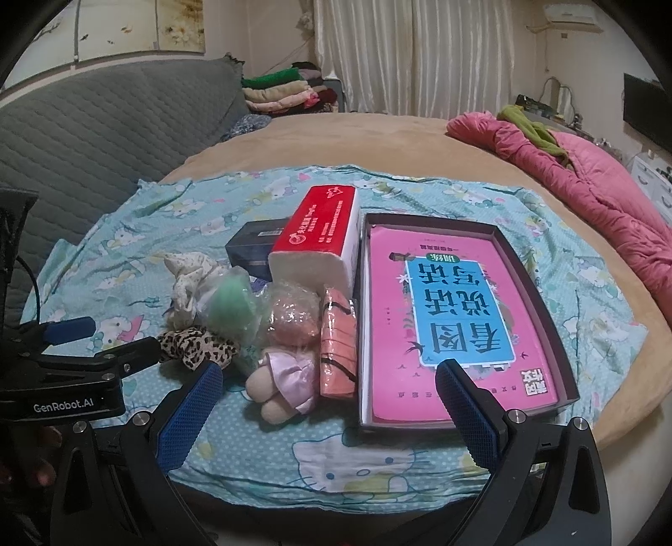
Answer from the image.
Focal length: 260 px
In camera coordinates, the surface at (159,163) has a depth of 75.0 centimeters.
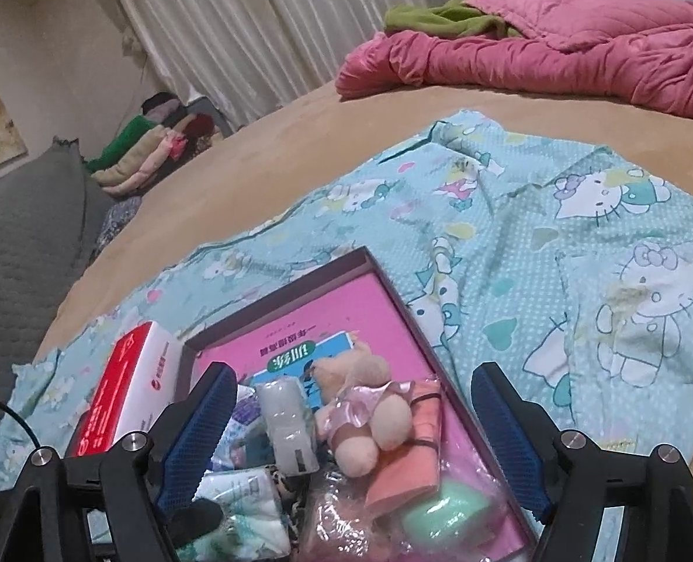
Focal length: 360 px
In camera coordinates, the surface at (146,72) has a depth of 212.4 centimeters.
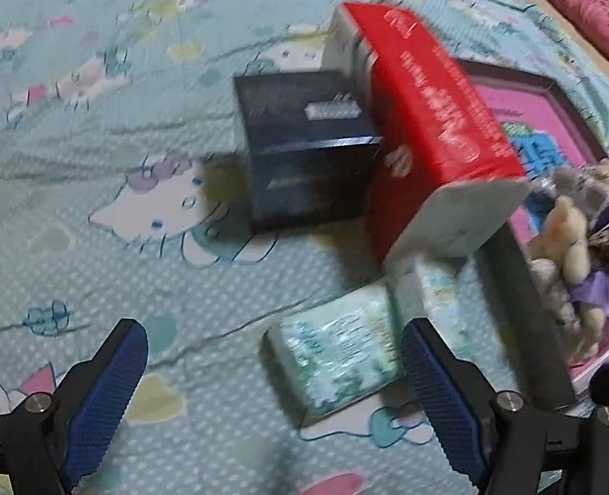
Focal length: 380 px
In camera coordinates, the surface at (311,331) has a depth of 18.5 centimeters.
